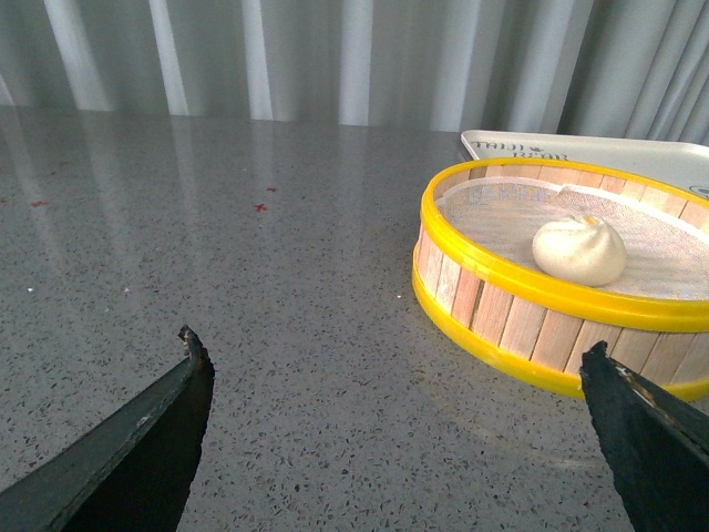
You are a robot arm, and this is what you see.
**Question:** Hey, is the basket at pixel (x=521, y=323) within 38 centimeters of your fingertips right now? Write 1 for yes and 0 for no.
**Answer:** 1

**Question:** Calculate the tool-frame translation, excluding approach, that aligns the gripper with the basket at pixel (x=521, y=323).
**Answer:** 8.1 centimeters to the right / 7.3 centimeters down.

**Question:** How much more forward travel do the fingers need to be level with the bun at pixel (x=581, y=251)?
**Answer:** 17.0 centimeters.

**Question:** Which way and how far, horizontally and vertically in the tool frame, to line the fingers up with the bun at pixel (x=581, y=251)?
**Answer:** 13.5 centimeters to the right / 5.8 centimeters down.

